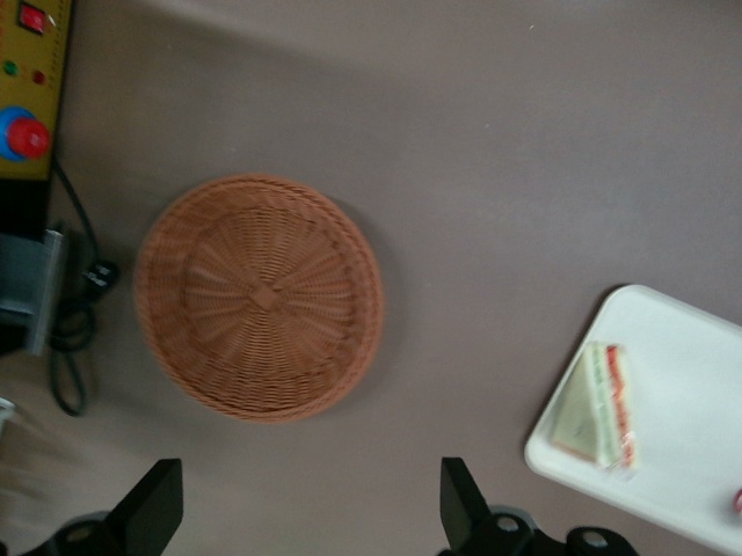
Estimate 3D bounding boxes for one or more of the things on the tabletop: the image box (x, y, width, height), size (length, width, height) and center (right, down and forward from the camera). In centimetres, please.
1. round brown wicker basket: [136, 175, 248, 247]; [28.7, 28.2, 4.9]; [-12.9, 2.5, 54.6] cm

